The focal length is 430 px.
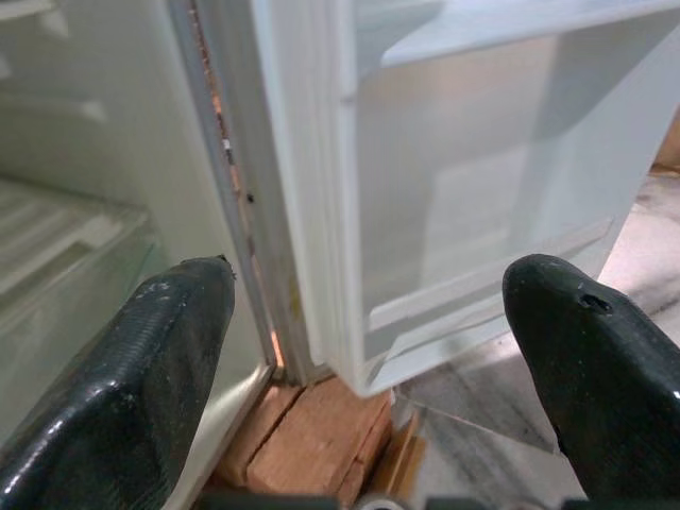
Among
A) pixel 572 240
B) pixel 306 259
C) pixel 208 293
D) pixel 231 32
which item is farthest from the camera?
pixel 572 240

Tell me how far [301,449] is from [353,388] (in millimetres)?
119

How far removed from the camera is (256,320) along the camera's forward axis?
488mm

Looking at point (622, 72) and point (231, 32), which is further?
point (622, 72)

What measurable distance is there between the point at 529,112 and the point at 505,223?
0.465 feet

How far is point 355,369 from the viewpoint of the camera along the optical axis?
43.5 centimetres

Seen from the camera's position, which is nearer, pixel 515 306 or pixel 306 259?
pixel 515 306

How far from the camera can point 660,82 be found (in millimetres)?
406

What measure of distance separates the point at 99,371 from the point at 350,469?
1.849 feet

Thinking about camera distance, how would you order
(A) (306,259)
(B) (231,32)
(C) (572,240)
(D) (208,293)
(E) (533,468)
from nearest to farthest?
(D) (208,293), (B) (231,32), (A) (306,259), (C) (572,240), (E) (533,468)

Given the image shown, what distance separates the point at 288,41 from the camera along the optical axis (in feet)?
0.857

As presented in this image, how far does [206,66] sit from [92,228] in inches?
7.07

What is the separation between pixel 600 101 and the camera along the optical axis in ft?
1.412

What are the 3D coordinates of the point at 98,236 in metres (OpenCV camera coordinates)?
(-0.214, -0.015, 0.379)

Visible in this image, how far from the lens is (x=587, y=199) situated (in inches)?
19.42

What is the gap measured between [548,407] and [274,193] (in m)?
0.307

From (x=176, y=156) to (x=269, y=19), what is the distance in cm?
14.8

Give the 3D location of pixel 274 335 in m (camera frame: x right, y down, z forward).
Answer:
(-0.079, 0.095, 0.502)

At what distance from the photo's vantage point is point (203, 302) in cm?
7.9

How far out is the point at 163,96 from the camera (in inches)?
12.88

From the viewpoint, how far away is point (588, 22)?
0.319m

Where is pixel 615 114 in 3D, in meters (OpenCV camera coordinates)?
(0.275, -0.140, 0.435)
